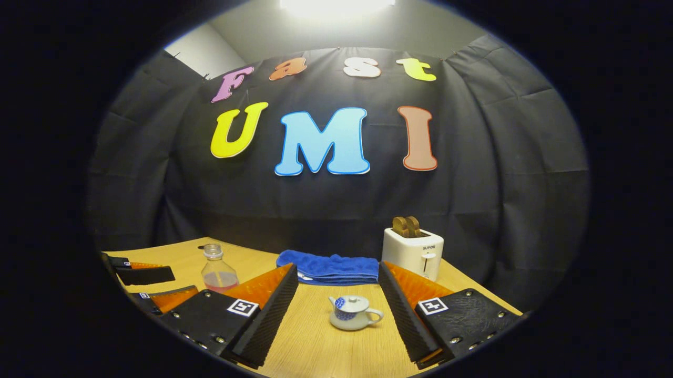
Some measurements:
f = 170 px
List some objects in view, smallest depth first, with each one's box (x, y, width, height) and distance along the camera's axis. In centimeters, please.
- clear bottle: [201, 244, 38, 49]; 16.6 cm
- white and blue teapot: [329, 296, 54, 34]; 20.8 cm
- white toaster: [382, 228, 62, 53]; 33.7 cm
- blue towel: [276, 250, 103, 36]; 44.9 cm
- brown letter I: [397, 106, 40, 65]; 58.4 cm
- yellow letter U: [211, 102, 58, 56]; 59.8 cm
- blue letter M: [275, 108, 95, 68]; 60.0 cm

